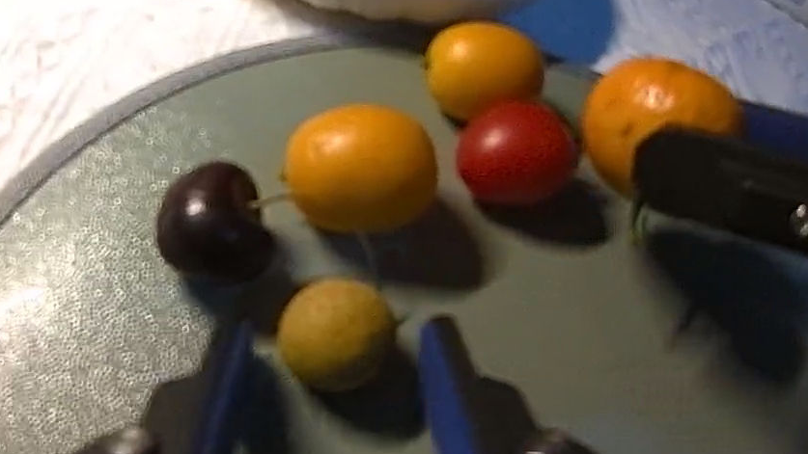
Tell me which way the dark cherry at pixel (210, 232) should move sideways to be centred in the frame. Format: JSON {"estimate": "right"}
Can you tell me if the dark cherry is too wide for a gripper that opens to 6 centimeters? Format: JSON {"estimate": false}
